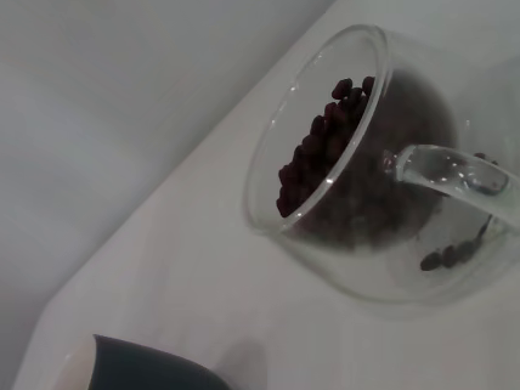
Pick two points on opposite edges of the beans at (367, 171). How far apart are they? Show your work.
Real size ≈ 6.9 cm
Edge pixels: (322, 242), (426, 82)
Apparent size = √((426 − 322)² + (242 − 82)²) = 191 px
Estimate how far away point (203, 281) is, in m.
0.52
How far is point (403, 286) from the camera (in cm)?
30.0
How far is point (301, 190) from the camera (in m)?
0.29
